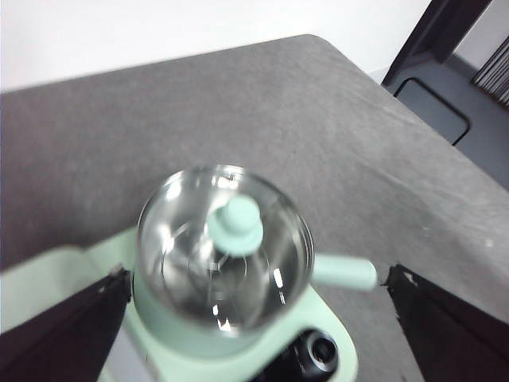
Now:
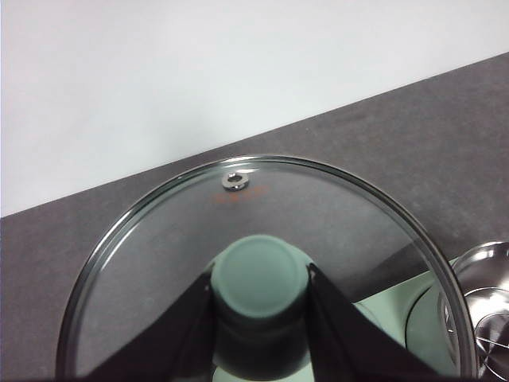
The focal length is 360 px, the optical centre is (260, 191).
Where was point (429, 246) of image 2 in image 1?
moved
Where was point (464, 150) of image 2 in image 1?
[219, 117]
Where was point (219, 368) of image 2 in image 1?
moved
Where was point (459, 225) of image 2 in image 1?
hidden
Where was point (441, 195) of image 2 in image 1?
[195, 155]
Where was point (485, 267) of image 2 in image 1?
[192, 194]
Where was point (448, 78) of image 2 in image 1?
[211, 57]
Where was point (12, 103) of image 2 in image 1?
out of view
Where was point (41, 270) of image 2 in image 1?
out of view
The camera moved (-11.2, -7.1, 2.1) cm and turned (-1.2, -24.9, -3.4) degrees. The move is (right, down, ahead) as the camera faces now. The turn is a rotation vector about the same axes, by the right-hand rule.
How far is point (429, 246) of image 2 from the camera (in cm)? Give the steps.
In image 1: it moved, so can't triangulate
Depth by eye ≈ 15.9 cm
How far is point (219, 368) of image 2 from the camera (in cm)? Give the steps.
In image 1: it moved, so can't triangulate
Depth by eye ≈ 11.4 cm
